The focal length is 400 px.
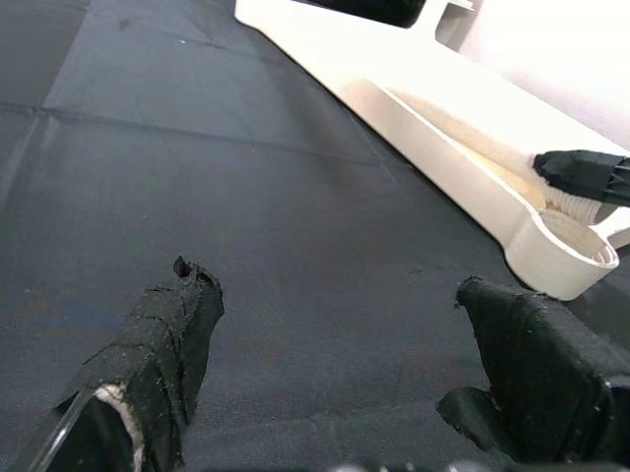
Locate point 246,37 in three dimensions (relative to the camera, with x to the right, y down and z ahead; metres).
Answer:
(-0.086, -0.232, 0.473)

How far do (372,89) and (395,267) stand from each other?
0.648 ft

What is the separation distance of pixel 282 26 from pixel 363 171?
0.258 meters

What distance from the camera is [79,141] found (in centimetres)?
22.5

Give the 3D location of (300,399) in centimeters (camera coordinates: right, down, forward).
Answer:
(-0.7, 6.2, 15.1)

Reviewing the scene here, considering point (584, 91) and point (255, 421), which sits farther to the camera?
point (584, 91)

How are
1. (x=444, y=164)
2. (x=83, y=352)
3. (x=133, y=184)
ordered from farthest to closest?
(x=444, y=164), (x=133, y=184), (x=83, y=352)

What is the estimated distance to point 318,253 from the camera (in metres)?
0.219

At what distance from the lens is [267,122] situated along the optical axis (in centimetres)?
32.1

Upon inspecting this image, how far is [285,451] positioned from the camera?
0.442ft

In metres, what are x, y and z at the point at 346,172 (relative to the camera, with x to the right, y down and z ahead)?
(0.020, -0.046, 0.300)

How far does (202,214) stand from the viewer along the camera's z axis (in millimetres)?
213

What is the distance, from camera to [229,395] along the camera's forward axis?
143 mm

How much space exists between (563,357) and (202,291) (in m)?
0.070

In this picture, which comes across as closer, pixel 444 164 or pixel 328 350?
pixel 328 350

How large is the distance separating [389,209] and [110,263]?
0.177 metres

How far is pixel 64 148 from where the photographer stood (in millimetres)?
216

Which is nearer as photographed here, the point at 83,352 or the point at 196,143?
the point at 83,352

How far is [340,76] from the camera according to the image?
1.287 feet

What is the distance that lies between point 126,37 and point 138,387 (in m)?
0.386

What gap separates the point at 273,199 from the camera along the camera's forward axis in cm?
24.4

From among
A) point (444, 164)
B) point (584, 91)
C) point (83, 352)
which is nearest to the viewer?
point (83, 352)

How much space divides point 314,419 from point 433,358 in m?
0.069
